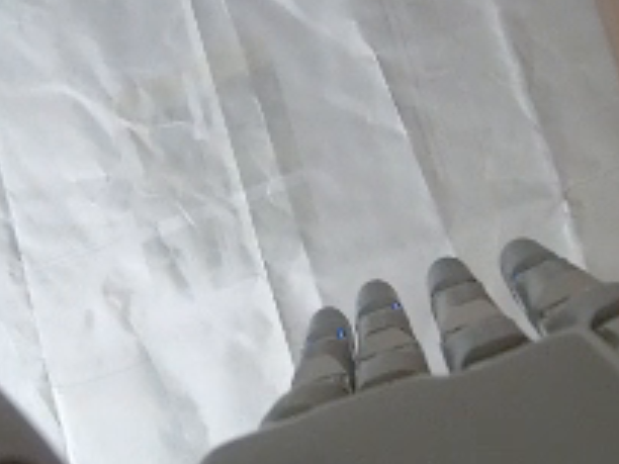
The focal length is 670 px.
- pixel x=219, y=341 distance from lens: 0.598 meters
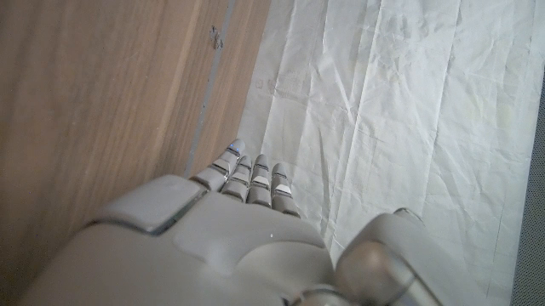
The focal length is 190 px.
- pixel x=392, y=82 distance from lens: 0.550 meters
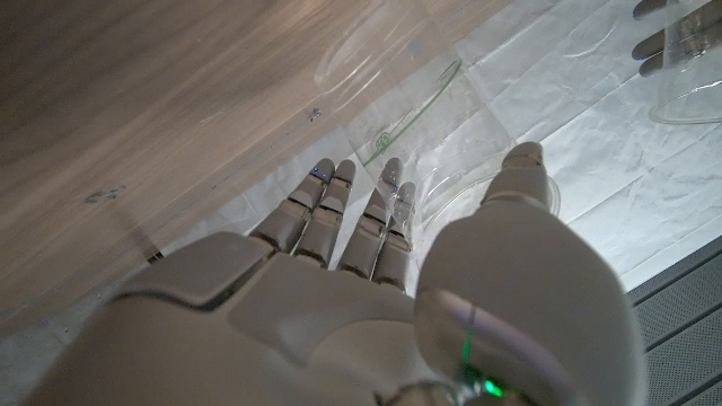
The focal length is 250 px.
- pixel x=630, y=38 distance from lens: 0.626 meters
